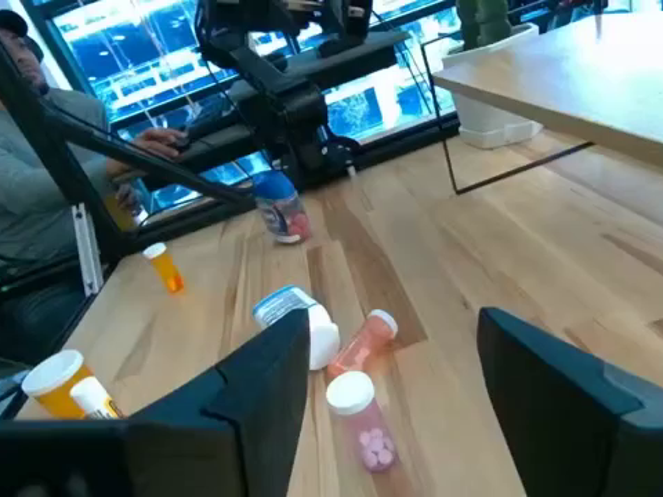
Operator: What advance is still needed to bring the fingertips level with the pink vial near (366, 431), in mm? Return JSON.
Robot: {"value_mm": 111}
